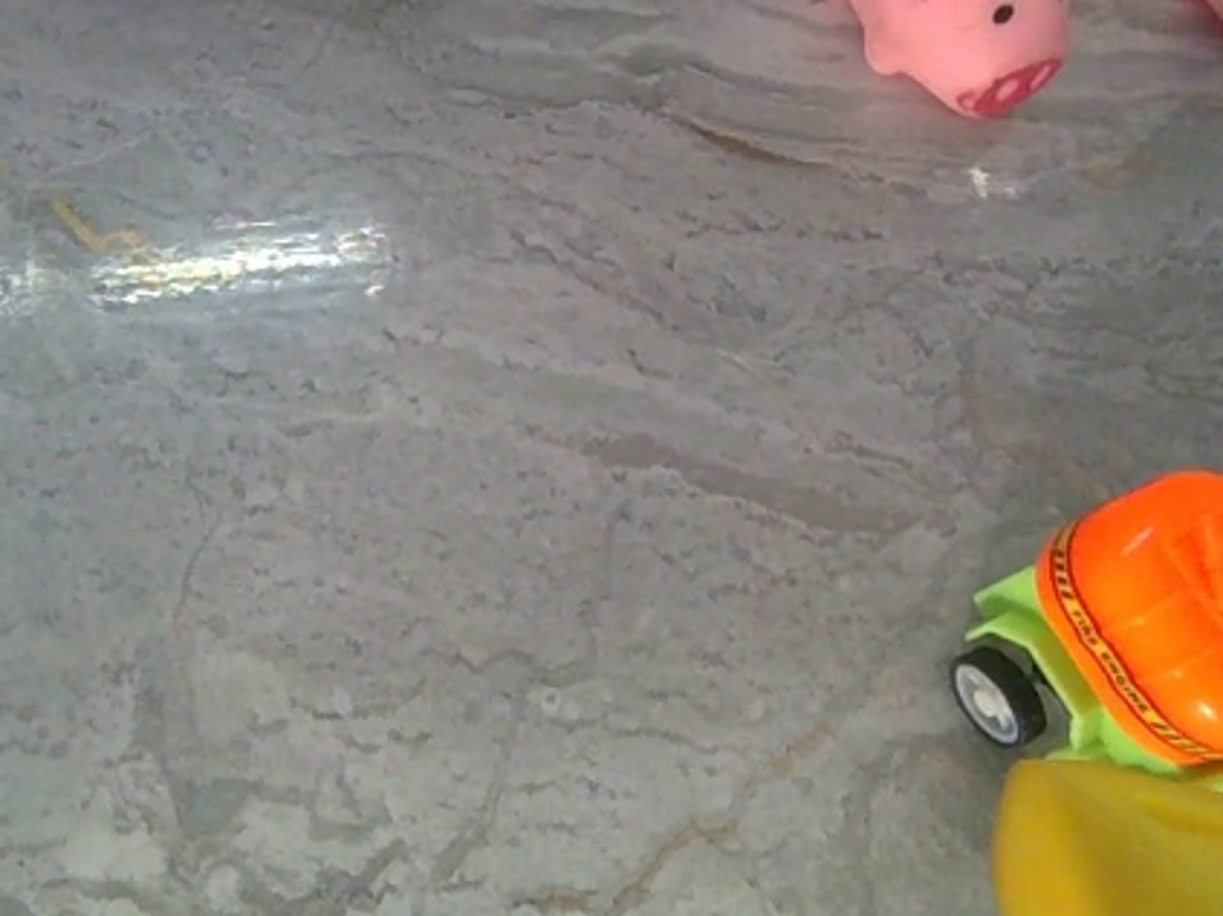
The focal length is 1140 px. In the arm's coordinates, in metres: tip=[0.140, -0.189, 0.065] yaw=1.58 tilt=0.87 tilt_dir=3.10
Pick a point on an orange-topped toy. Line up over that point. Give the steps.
Orange-topped toy: pixel (1198, 611)
Spot straight below the gripper: (446, 862)
Error right in the image ≈ 0.077 m
Error up in the image ≈ 0.023 m
Image right, in the arm's axes = (cos(yaw), sin(yaw)) = (cos(1.58), sin(1.58)) = (-0.009, 1.000)
Image up, in the arm's axes = (-sin(yaw), cos(yaw)) = (-1.000, -0.009)
Move = error right * image right + error up * image up = 0.077 * (-0.009, 1.000) + 0.023 * (-1.000, -0.009) = (-0.024, 0.077) m
Goal = tip + move = (0.140, -0.189) + (-0.024, 0.077) = (0.116, -0.112) m
Distance to move = sqrt((-0.024)^2 + 0.077^2) = 0.081 m
Lined up to begin with (within 0.02 m)? 0.081 >= 0.02, so no
